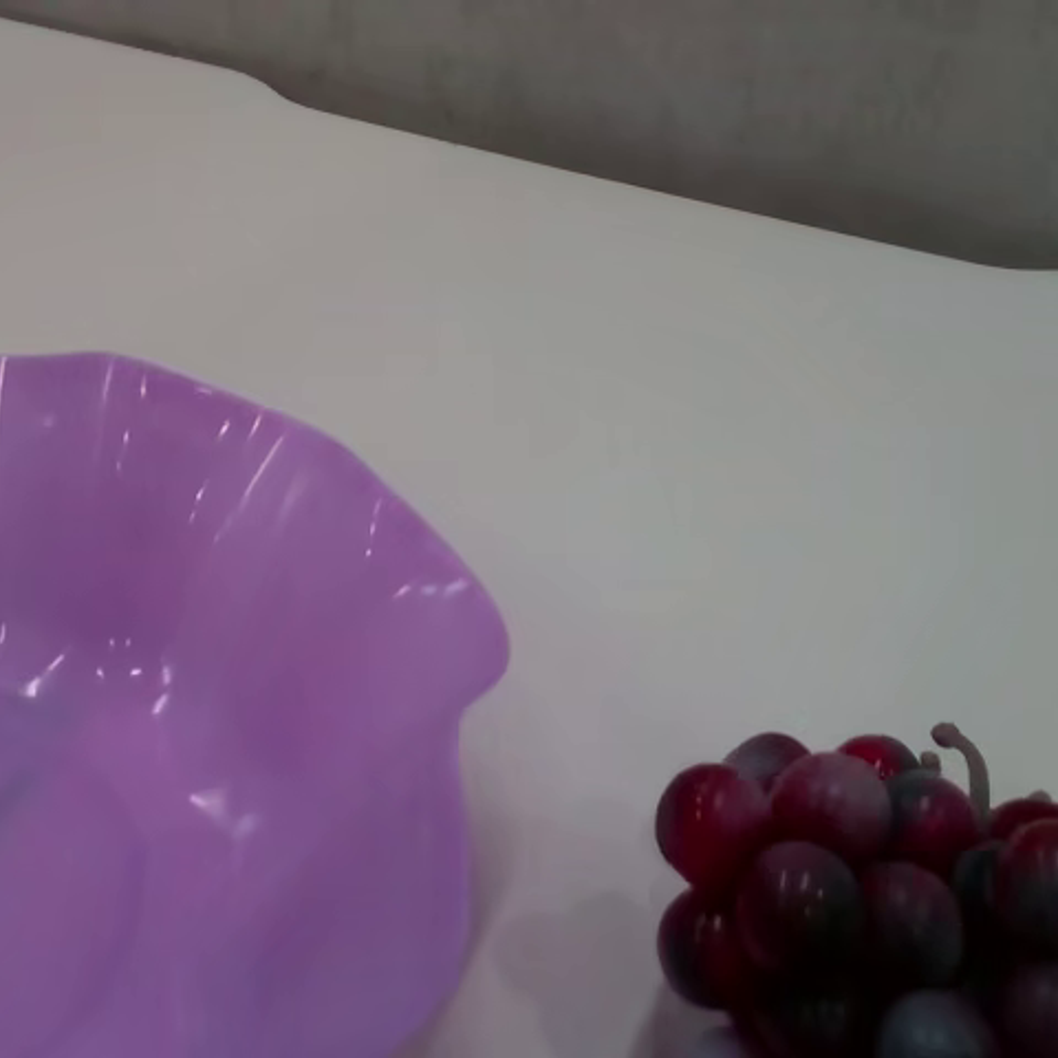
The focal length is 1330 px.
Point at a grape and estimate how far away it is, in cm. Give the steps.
Position in the image: (931, 913)
Edges: (909, 863), (918, 986)
Span in the image = sqrt((918 - 909)^2 + (986 - 863)^2) = 123 px
Real span: about 1.8 cm
Depth = focal length * real span / span in the image = 1330 * 1.8 / 123 = 19.5 cm
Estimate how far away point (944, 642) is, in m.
0.34
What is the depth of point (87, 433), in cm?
28.9
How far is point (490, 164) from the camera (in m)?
0.58
